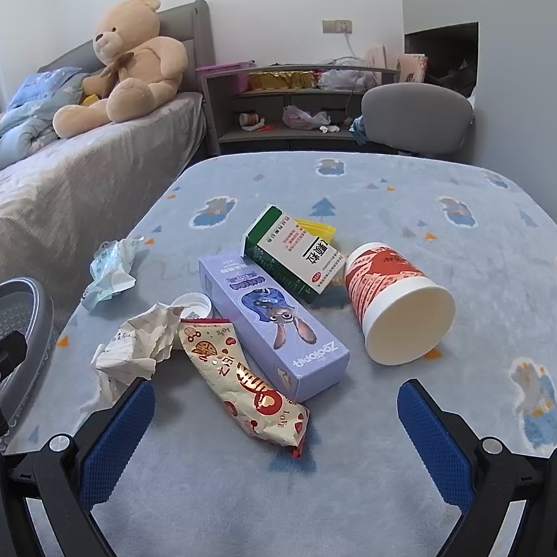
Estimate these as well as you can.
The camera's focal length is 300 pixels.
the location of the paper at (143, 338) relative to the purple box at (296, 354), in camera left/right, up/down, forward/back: 0.105 m left, 0.006 m up and 0.009 m forward
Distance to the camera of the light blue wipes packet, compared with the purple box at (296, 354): farther.
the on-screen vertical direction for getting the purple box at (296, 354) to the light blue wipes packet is up
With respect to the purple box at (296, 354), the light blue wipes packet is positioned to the left in the frame.
